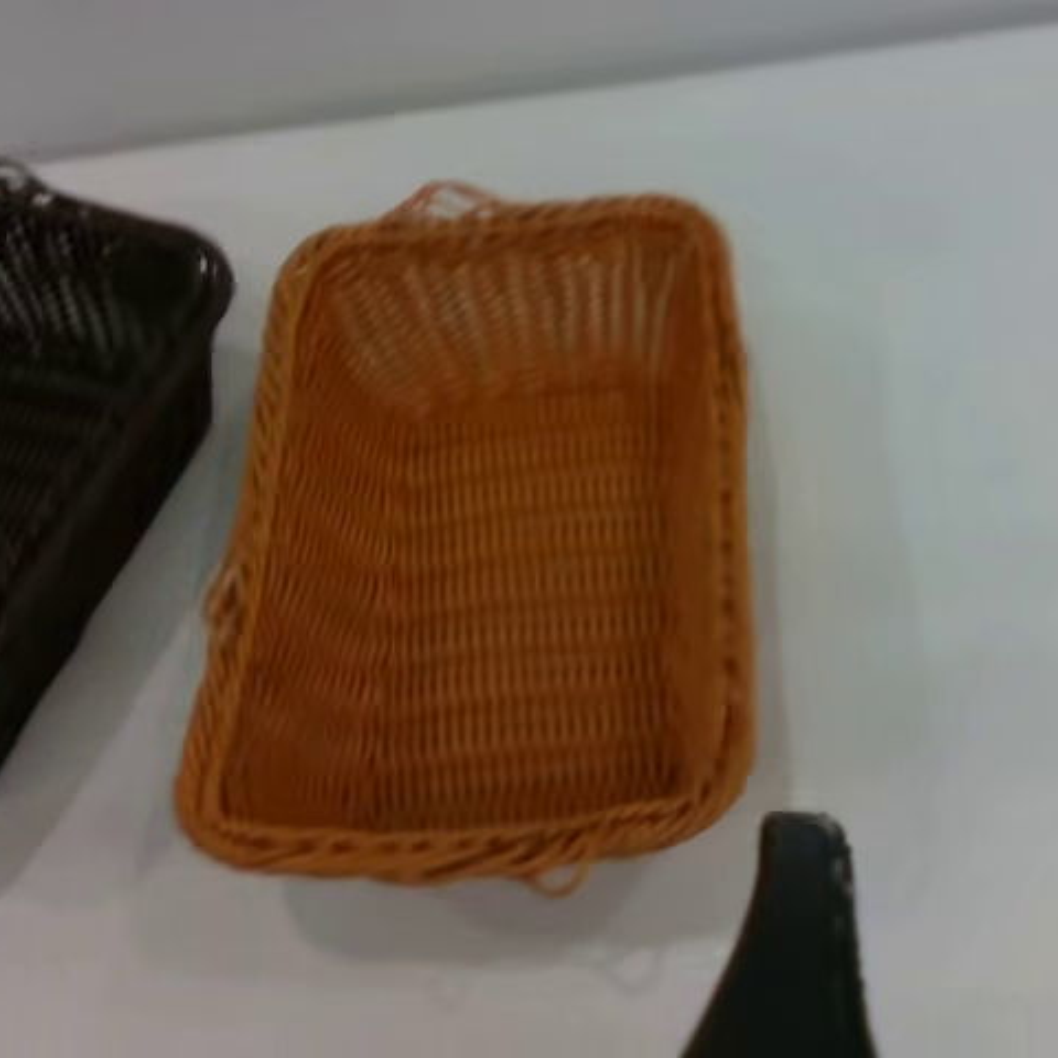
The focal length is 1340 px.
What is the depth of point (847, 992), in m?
0.10
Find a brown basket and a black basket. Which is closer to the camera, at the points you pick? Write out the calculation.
Brown basket: pixel (479, 611), depth ≈ 58.0 cm
Black basket: pixel (95, 303), depth ≈ 64.5 cm
Comparison: 58.0 < 64.5
Closer to the camera: brown basket
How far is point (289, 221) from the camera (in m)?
0.73
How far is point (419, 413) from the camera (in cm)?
64.3
